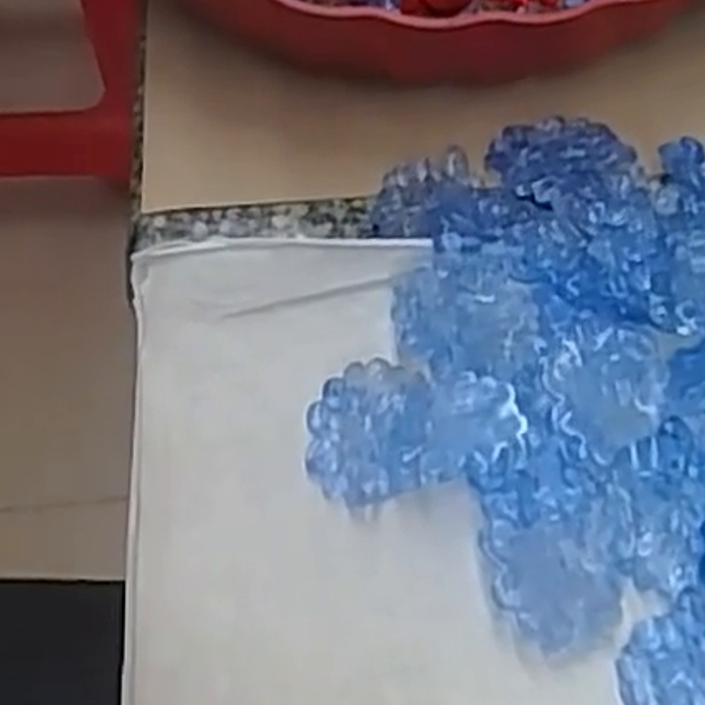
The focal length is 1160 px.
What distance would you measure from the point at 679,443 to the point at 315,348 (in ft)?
0.31

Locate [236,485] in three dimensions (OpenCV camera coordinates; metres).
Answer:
(-0.028, 0.031, 0.284)

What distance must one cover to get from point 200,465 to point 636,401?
0.11m

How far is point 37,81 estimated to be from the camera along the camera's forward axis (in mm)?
1463

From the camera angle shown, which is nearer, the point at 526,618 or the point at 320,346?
the point at 526,618

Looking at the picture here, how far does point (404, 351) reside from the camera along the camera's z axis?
0.974ft

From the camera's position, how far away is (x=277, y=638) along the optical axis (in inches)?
10.37

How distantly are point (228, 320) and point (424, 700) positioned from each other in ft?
0.35

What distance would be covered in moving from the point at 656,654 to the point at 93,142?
101.4 centimetres

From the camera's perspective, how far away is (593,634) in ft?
0.86

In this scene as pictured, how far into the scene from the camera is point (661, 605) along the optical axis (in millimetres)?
264

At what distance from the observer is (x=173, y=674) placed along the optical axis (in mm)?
260

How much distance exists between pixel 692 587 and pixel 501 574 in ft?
0.14

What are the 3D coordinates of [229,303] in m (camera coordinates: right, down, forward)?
(-0.032, -0.013, 0.307)

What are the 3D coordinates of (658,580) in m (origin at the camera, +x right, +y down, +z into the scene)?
(0.068, 0.050, 0.266)

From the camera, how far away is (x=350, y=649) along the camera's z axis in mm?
263

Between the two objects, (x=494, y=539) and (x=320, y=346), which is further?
(x=320, y=346)

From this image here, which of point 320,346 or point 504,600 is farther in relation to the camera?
point 320,346

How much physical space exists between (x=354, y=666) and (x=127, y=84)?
953 mm

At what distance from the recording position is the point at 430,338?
0.30 metres

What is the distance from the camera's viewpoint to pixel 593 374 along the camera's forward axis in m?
0.28
